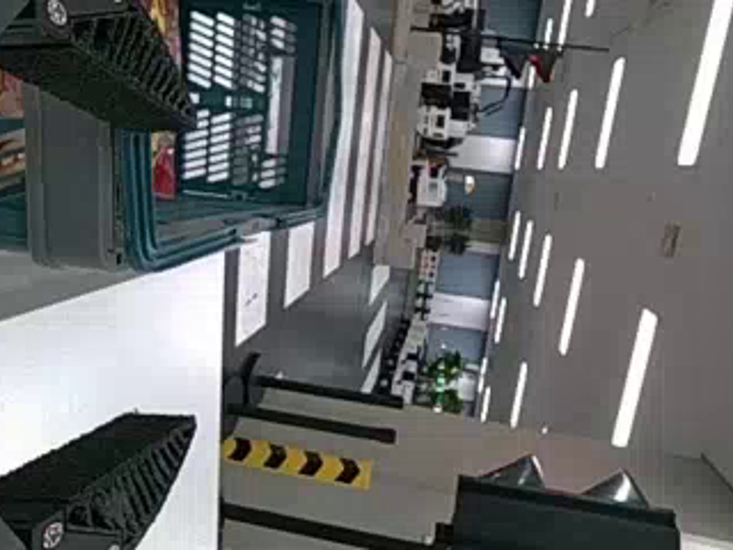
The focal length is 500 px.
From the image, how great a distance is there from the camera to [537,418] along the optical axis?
23.302 feet

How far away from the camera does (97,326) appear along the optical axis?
0.421 meters

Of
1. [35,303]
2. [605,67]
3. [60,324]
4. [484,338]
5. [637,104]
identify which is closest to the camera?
[35,303]

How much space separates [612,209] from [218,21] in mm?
5565

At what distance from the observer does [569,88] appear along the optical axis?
27.508ft

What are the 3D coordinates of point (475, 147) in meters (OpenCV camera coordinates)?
(2.752, -3.216, 12.460)

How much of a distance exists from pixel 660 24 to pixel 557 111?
4.538m

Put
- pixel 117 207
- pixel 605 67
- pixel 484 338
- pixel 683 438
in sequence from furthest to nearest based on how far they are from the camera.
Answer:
pixel 484 338 → pixel 605 67 → pixel 683 438 → pixel 117 207

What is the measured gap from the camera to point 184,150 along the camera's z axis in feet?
1.587

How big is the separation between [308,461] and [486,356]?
10.745 meters

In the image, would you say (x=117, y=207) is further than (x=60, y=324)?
No

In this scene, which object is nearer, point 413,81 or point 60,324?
point 60,324

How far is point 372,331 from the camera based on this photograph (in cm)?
766.9

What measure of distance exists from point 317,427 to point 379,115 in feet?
13.617

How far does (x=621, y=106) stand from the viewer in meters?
5.405

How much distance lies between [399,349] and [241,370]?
27.280ft

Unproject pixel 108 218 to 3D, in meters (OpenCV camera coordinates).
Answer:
(-0.099, -0.022, 0.193)

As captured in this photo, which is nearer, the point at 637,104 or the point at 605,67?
the point at 637,104

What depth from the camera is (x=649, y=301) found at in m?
3.985

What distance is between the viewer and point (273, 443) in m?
2.566

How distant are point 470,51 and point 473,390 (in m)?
8.134

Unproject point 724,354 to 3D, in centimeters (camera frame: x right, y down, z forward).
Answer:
(209.4, 46.3, 282.2)

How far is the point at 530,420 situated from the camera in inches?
294.64
